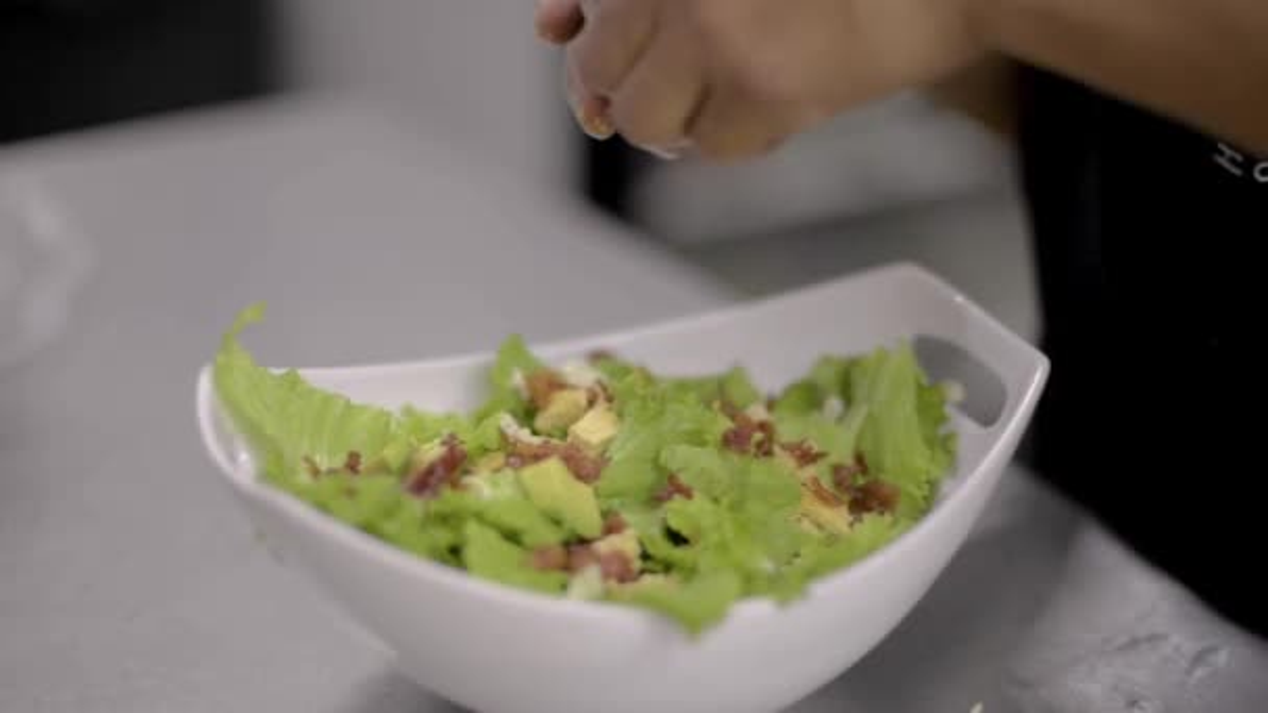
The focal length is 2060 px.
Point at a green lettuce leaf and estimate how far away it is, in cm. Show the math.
Position in the image: (293, 411)
Opposite edges: (213, 365), (368, 457)
Span in the image = √((368 - 213)² + (457 - 365)²) = 180 px
Actual span ≈ 6.9 cm
Depth = focal length · actual span / span in the image = 2060 · 6.9 / 180 = 79.0 cm
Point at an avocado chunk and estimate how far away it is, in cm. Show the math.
Position in the image: (562, 497)
Opposite edges: (528, 465), (601, 532)
Span in the image = √((601 - 528)² + (532 - 465)²) = 99 px
Actual span ≈ 3.6 cm
Depth = focal length · actual span / span in the image = 2060 · 3.6 / 99 = 74.9 cm
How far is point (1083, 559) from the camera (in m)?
0.93
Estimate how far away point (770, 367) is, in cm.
93.9
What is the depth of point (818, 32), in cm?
75.2
